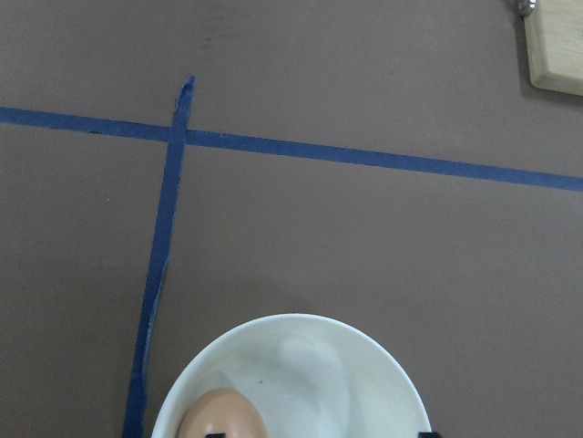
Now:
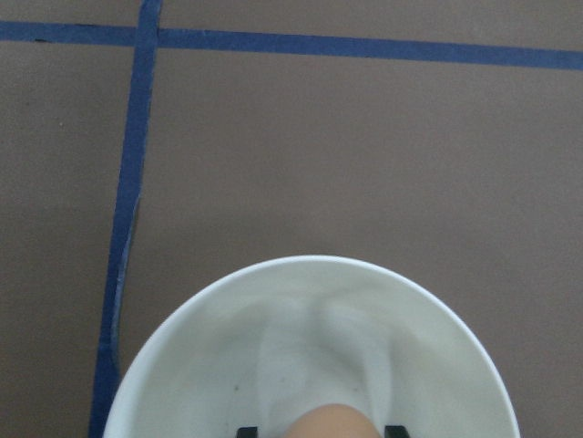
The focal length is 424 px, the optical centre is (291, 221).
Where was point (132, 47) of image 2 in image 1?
[166, 143]
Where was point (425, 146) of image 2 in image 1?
[382, 231]
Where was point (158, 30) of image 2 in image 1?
[187, 131]
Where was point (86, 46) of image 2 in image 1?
[130, 139]
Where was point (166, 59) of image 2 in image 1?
[192, 154]
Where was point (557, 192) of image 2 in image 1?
[474, 270]
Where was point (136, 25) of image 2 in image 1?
[170, 125]
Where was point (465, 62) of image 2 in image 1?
[412, 169]
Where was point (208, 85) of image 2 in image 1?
[223, 176]
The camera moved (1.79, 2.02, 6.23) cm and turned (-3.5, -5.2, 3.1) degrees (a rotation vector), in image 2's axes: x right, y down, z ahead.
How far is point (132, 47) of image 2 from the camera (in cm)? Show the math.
Same point in image 1: (166, 143)
Lens distortion: small
With the camera's turn undone = (166, 143) rotated by (3.5, 5.2, -3.1) degrees = (201, 124)
Parallax in y = 124 - 47 = 77 px
Pixels from centre = 124 - 221 = -97 px
Depth = (focal length × move down - pixels from centre × move ahead) / parallax = (424 × 2.02 - (-97) × 6.23) / 77 = (856.48 - (-604.31)) / 77 = 1460.79 / 77 = 19.0 cm
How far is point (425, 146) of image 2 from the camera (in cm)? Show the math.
Same point in image 1: (382, 231)
Lens distortion: small
With the camera's turn undone = (382, 231) rotated by (3.5, 5.2, -3.1) degrees = (423, 199)
Parallax in y = 199 - 146 = 53 px
Pixels from centre = 199 - 221 = -22 px
Depth = (focal length × move down - pixels from centre × move ahead) / parallax = (424 × 2.02 - (-22) × 6.23) / 53 = (856.48 - (-137.06)) / 53 = 993.54 / 53 = 18.7 cm
